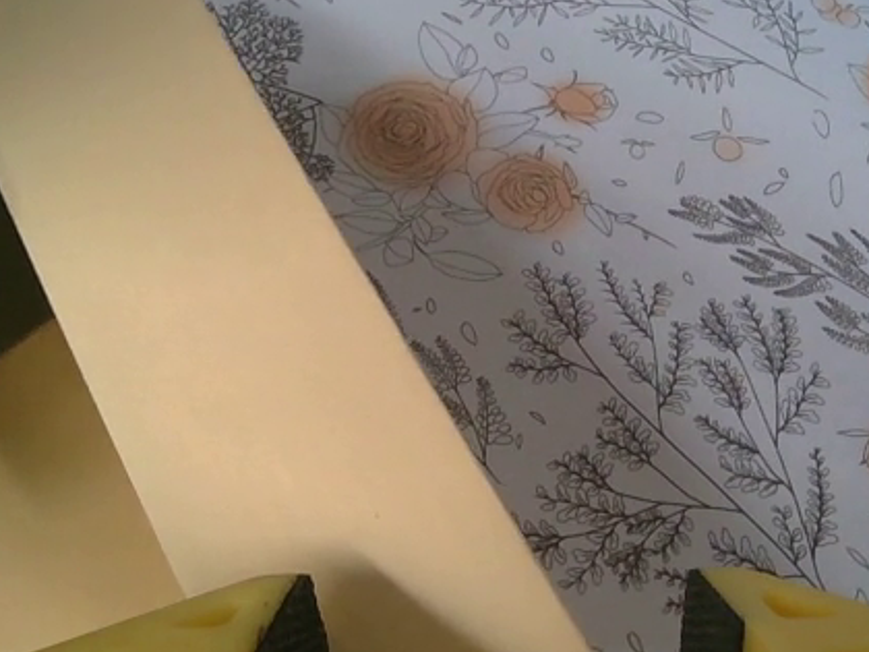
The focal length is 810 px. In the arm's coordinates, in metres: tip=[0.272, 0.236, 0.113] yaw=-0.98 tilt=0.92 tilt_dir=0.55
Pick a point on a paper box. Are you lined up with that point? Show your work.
Paper box: at (241, 326)
Spot straight below the gripper: (502, 610)
Error right in the picture ≈ -0.034 m
Error up in the picture ≈ 0.035 m
Picture right, in the arm's axes = (cos(yaw), sin(yaw)) = (cos(-0.98), sin(-0.98)) = (0.557, -0.830)
Picture up, in the arm's axes = (-sin(yaw), cos(yaw)) = (0.830, 0.557)
Move = error right * picture right + error up * picture up = -0.034 * (0.557, -0.830) + 0.035 * (0.830, 0.557) = (0.010, 0.048) m
Goal = tip + move = (0.272, 0.236) + (0.010, 0.048) = (0.282, 0.284) m
Distance to move = sqrt(0.010^2 + 0.048^2) = 0.049 m
Lined up (within 0.02 m)? 0.049 >= 0.02, so no
